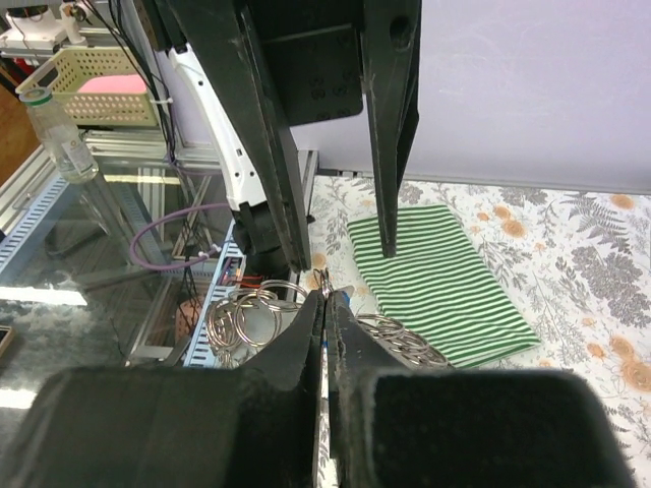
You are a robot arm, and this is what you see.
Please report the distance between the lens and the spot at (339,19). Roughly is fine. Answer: about 14 cm
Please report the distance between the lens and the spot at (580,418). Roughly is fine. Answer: about 3 cm
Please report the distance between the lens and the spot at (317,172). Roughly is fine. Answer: about 82 cm
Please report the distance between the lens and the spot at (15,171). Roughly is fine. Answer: about 78 cm
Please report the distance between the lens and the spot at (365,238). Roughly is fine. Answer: about 64 cm
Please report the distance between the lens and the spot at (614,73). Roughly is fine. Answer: about 65 cm
